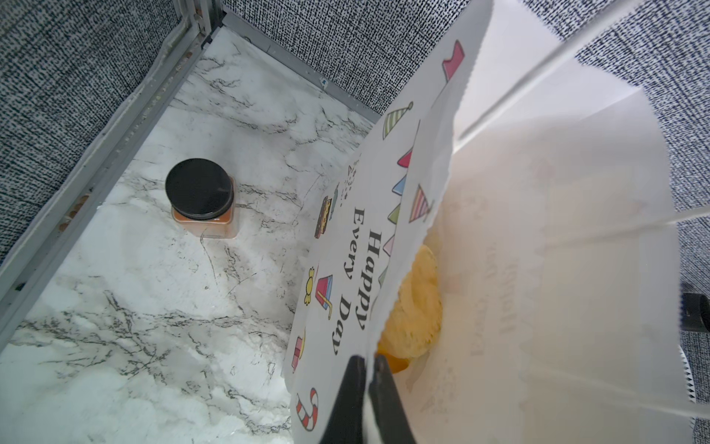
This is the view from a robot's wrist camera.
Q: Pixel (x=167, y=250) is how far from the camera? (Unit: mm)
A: 254 mm
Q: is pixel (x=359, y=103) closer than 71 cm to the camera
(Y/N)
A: Y
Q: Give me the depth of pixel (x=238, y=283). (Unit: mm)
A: 274 mm
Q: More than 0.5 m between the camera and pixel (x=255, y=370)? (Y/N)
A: N
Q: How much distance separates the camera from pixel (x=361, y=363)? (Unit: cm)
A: 8.7 cm
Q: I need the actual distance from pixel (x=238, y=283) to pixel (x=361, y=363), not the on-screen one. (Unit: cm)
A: 23.1 cm
